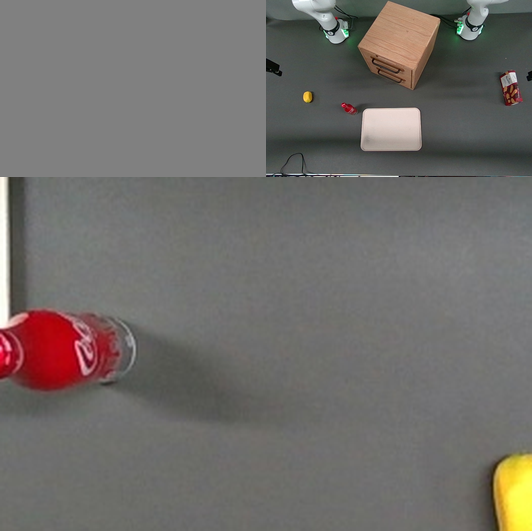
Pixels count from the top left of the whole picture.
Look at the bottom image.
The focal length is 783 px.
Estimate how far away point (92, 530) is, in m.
0.619
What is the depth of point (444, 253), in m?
0.586
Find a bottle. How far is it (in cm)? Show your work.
Location: (45, 350)
Edges: (46, 309), (46, 390)
Apparent size = 390 - 309 = 81 px
Actual size ≈ 5.1 cm
Depth = focal length × actual size / apparent size = 783 × 5.1 / 81 = 49.3 cm
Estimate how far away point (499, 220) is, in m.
0.582
